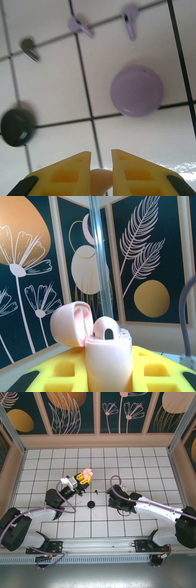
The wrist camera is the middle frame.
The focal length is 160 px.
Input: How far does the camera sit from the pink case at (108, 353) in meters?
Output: 0.060
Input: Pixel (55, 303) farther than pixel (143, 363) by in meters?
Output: 0.602
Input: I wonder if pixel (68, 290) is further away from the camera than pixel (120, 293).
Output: No
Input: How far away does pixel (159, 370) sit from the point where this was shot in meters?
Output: 0.069
